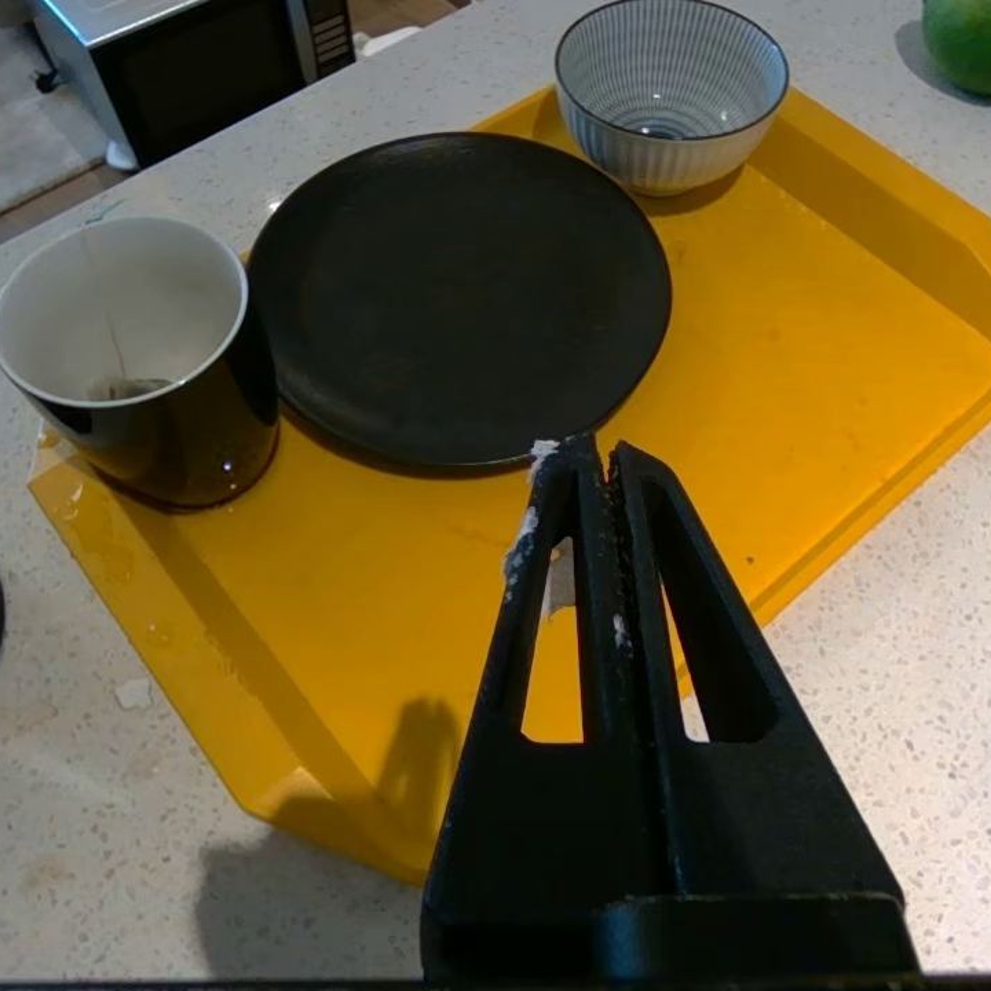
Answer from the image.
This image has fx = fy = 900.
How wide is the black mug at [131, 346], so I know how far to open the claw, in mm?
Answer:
~115 mm
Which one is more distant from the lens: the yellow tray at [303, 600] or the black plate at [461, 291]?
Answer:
The black plate
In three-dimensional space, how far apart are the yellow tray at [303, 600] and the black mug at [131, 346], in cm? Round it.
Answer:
~13 cm
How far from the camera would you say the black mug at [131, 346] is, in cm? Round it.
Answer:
~38 cm
